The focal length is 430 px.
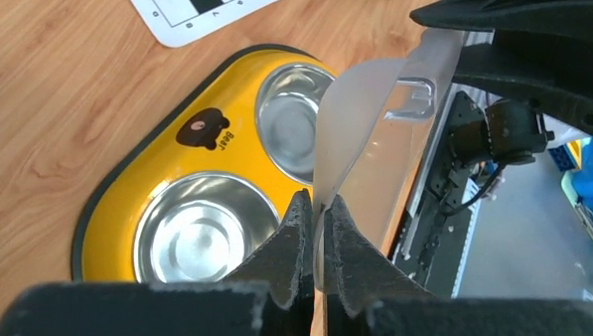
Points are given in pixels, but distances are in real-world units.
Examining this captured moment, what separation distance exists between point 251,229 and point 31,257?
18.5 cm

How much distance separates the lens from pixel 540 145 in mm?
531

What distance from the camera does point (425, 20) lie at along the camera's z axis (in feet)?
0.815

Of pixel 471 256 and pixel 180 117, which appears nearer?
pixel 180 117

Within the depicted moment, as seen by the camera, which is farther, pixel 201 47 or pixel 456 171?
pixel 456 171

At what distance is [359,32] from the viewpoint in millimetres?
597

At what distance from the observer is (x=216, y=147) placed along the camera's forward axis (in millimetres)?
405

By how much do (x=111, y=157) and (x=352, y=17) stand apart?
376 mm

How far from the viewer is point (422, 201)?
601 mm

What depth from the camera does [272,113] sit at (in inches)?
19.34

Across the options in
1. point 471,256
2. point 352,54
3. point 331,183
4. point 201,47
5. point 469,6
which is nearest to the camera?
point 331,183

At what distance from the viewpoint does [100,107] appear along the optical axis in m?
0.400

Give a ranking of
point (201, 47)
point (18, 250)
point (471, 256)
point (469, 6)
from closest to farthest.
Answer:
point (469, 6), point (18, 250), point (201, 47), point (471, 256)

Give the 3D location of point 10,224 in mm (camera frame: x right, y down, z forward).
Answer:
(-223, 44, 350)

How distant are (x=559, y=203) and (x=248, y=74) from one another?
0.689 m

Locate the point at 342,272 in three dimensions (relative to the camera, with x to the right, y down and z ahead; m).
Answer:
(0.009, 0.020, 0.082)

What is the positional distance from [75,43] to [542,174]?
0.791 metres

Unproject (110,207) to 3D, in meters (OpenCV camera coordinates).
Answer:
(-0.155, 0.032, 0.370)

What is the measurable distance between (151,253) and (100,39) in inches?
8.13

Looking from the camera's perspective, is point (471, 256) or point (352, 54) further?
point (471, 256)

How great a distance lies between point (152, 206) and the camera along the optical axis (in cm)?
36.6

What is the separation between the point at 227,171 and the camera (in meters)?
0.407

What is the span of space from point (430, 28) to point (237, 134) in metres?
0.221
